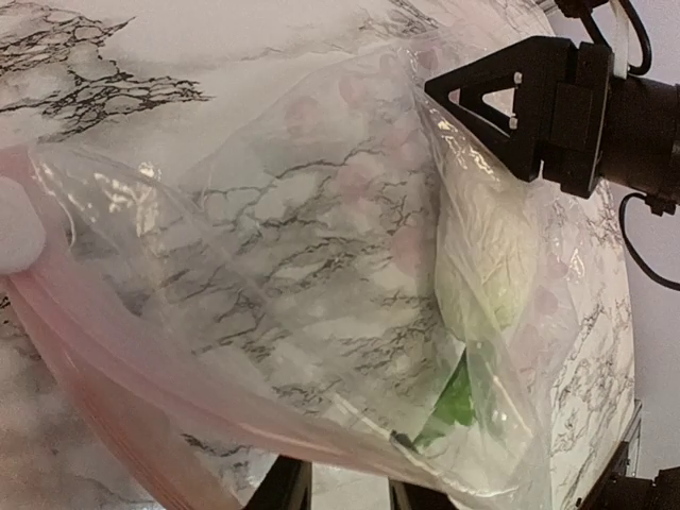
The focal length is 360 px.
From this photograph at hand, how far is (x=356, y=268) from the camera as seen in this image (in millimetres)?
161

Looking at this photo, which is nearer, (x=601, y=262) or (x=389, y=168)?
(x=389, y=168)

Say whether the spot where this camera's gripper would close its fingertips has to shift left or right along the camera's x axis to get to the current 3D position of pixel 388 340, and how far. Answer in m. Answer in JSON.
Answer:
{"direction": "right", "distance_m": 0.018}

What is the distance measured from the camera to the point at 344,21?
184mm

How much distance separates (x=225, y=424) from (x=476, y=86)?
18.9 cm

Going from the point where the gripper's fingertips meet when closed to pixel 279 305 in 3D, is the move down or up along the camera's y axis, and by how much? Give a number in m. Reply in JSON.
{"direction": "up", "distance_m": 0.036}

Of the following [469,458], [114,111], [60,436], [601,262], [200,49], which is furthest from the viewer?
[601,262]

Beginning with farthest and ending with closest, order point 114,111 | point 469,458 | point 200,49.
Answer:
point 469,458, point 200,49, point 114,111

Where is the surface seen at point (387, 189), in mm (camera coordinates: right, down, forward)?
(21, -37, 179)

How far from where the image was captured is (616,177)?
13.4cm

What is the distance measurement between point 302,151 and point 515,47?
10.9 cm

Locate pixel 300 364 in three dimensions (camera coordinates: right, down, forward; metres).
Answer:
(-0.019, 0.041, 0.139)

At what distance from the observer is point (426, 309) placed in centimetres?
18.1

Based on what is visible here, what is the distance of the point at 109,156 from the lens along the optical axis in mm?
109

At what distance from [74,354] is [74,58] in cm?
11.6

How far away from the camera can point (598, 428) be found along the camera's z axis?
313 mm

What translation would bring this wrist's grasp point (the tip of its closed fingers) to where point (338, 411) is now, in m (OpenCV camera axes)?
(-0.005, 0.011, 0.052)

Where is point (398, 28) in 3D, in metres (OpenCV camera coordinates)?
(0.036, -0.162, 0.211)

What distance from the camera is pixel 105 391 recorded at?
96 millimetres

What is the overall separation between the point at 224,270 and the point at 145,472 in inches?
3.20

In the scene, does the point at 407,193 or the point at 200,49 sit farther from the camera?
the point at 407,193

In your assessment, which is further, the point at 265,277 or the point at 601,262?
the point at 601,262

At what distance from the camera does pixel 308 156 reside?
0.156 meters

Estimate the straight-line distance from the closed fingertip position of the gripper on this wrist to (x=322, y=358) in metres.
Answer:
0.055

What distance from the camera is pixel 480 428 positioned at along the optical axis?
18.8 centimetres

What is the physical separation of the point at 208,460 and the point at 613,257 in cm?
50.4

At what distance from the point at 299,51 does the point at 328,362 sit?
0.152 m
